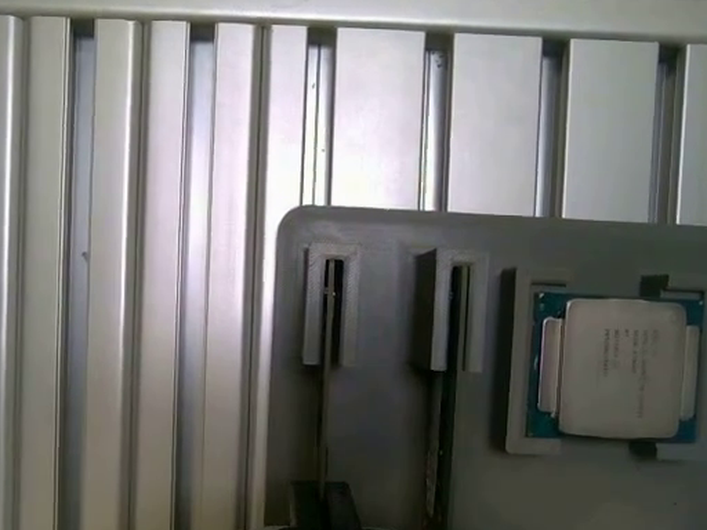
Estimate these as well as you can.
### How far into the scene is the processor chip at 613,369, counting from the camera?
The processor chip at 613,369 sits about 16.3 cm away.

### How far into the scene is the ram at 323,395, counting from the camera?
The ram at 323,395 sits about 17.0 cm away.

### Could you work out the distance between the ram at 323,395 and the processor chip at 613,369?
roughly 8.8 cm

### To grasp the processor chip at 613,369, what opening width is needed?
About 3.8 cm.

